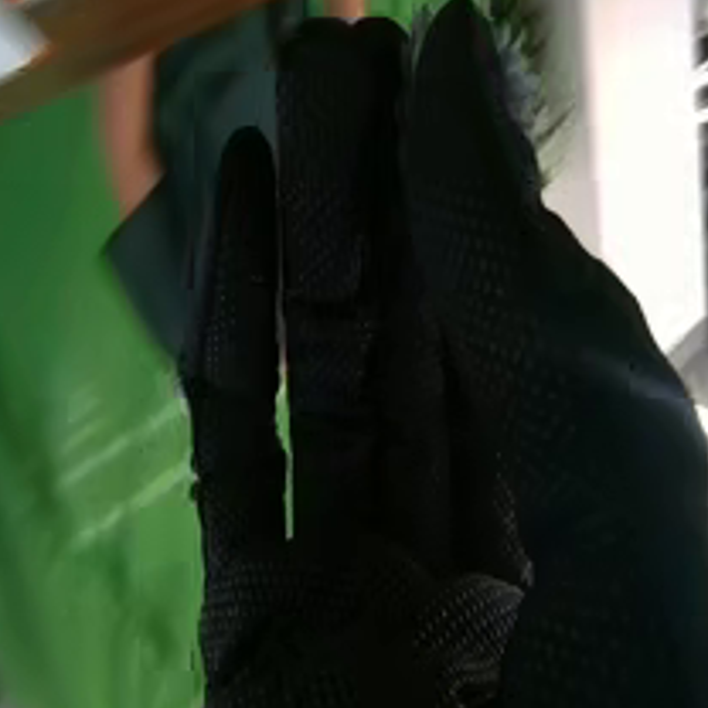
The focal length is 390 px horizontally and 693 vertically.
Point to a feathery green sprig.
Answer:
(525, 69)

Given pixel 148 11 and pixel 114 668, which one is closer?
pixel 148 11

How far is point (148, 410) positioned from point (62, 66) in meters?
1.043

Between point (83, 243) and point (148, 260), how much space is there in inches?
21.52

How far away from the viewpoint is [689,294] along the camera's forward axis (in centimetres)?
260.6

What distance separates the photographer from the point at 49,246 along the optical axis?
3.600 ft

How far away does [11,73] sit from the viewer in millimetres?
274

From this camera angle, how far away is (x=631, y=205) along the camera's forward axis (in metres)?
2.359

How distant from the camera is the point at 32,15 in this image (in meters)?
0.239

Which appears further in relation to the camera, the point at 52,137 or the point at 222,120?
the point at 52,137

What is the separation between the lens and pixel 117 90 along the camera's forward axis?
68.5 centimetres

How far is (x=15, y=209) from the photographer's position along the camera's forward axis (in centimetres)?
106.3

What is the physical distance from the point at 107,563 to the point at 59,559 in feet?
0.401

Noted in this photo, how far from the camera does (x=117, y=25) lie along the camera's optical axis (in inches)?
11.49

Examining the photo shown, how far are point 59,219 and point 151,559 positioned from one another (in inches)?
25.27

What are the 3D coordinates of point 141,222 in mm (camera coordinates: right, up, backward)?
(-403, 140, -730)

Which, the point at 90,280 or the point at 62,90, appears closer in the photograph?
the point at 62,90

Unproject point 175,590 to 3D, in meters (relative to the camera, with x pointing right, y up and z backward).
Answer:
(-0.598, -0.446, -1.300)
